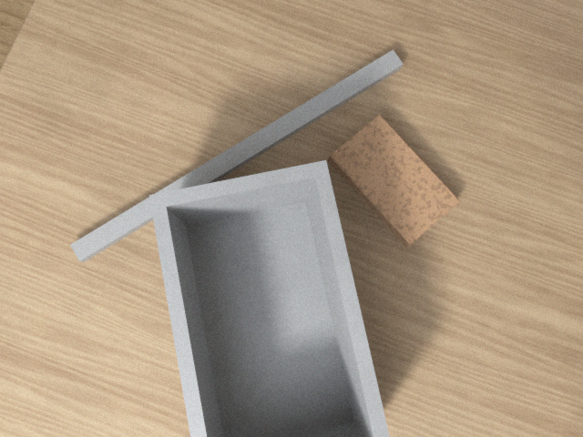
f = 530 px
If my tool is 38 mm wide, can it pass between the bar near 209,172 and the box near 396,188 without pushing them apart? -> Nope.
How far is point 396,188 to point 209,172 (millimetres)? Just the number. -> 111
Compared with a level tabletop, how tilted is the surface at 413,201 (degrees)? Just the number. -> 0
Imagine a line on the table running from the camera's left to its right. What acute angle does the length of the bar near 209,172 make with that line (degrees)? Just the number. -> 33
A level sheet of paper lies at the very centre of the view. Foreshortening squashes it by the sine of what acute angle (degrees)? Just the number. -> 80
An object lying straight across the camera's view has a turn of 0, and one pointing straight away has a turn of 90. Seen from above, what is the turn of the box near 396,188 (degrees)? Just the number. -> 49
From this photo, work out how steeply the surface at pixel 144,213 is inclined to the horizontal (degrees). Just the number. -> 0
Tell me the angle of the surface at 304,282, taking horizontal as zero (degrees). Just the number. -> 0
